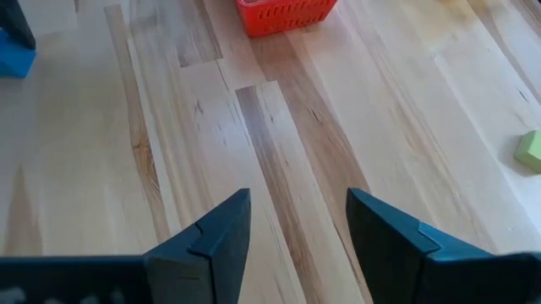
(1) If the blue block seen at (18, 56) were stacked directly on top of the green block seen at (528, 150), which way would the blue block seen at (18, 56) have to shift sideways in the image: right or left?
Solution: right
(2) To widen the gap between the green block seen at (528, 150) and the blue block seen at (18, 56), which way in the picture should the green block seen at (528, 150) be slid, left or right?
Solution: right
